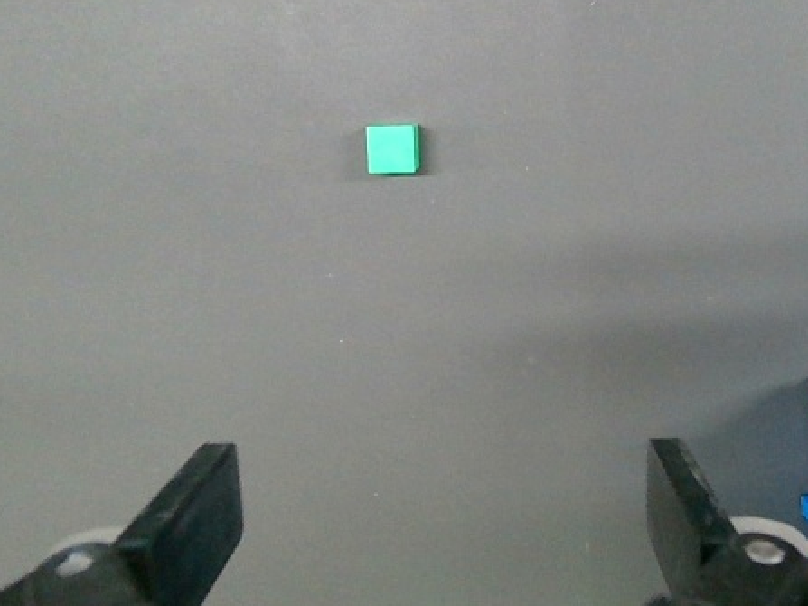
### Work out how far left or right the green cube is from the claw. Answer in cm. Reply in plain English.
Roughly 6.3cm to the left.

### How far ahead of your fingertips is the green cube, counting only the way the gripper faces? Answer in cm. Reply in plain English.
About 38.1cm along the axis.

